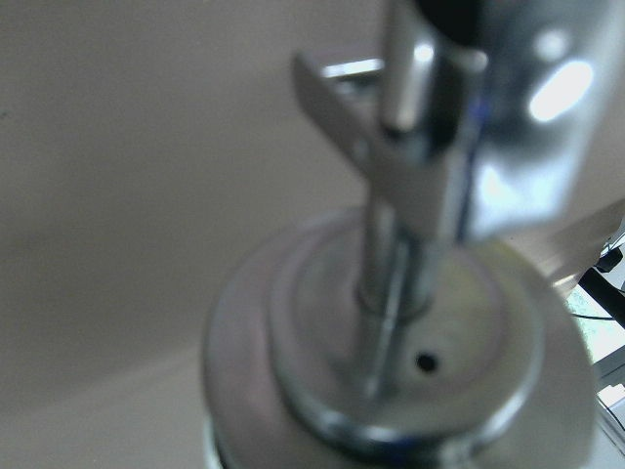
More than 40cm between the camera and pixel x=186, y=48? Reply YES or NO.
NO

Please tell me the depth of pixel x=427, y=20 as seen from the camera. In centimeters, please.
Estimated at 6.7cm.

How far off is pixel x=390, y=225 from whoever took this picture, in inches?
That's 3.9in.

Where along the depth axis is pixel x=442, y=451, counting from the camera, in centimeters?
It's about 10.1cm away.

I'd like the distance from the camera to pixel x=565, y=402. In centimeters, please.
Somewhere near 11.3cm.

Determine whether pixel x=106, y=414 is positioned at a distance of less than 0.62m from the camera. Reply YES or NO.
YES

